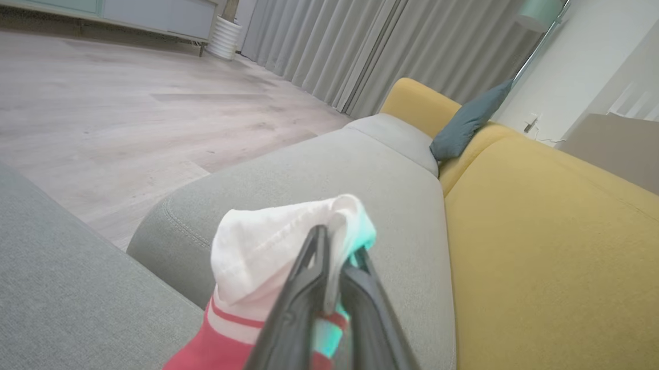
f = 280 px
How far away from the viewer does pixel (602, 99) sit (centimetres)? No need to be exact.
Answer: 120
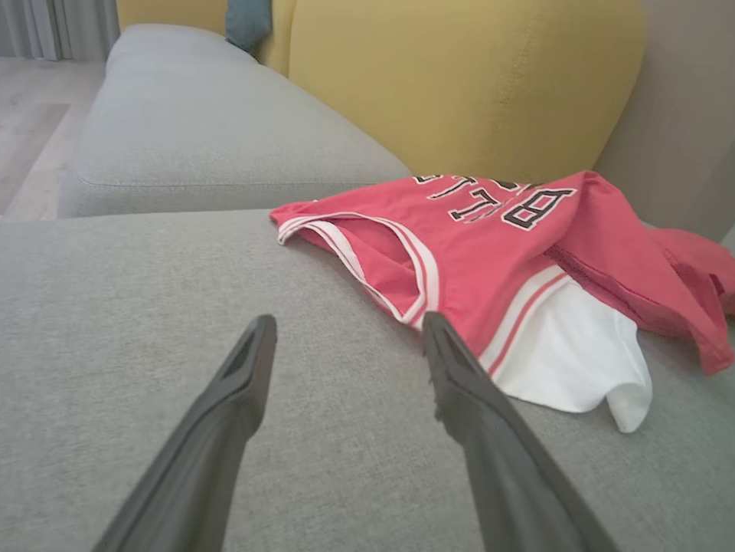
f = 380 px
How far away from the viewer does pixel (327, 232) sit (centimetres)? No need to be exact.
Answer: 29
